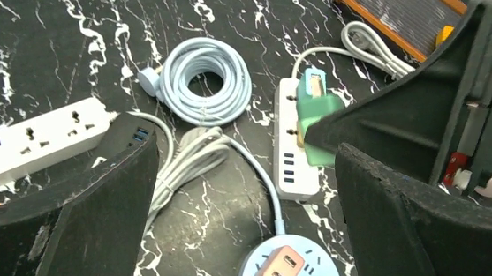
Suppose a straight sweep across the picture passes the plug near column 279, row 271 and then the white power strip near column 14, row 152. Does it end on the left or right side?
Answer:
left
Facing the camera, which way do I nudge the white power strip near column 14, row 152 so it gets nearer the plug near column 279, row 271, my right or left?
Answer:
left
